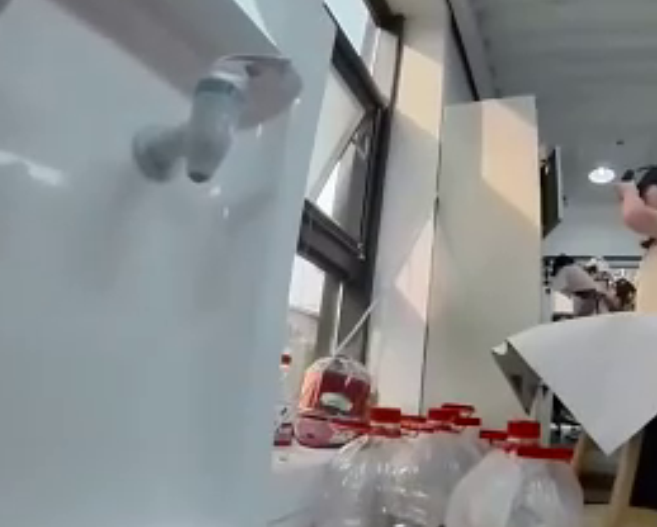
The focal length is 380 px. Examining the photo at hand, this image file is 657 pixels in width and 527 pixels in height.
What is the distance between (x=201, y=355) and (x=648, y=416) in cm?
61.6

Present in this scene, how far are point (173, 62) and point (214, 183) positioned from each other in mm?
73

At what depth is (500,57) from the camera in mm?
2469

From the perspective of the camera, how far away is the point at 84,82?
0.557ft

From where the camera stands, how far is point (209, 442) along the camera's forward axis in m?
0.196

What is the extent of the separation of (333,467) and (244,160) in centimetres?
64.5

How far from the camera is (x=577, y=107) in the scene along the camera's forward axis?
2666 millimetres

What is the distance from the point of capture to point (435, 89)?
1742 mm

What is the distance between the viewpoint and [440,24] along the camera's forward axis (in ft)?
6.226

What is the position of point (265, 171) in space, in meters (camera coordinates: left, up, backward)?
(0.040, 0.059, -0.251)

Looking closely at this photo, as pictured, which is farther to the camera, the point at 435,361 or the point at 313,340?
the point at 313,340

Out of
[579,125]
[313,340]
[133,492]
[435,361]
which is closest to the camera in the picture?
[133,492]

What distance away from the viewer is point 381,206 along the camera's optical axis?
5.402 ft

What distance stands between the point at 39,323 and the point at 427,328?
1345 mm

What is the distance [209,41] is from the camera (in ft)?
0.718

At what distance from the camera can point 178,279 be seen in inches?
8.13

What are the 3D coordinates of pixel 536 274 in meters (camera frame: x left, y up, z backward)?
(-0.724, -0.018, -1.231)

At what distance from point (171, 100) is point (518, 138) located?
155.7cm

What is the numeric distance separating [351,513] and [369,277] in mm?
1018

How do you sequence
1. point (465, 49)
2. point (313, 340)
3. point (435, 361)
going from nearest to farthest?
point (435, 361)
point (313, 340)
point (465, 49)

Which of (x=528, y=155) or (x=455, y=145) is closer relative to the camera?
(x=528, y=155)

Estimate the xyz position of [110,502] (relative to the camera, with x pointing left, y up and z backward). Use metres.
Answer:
(0.107, -0.105, -0.148)

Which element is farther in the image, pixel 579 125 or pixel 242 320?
pixel 579 125
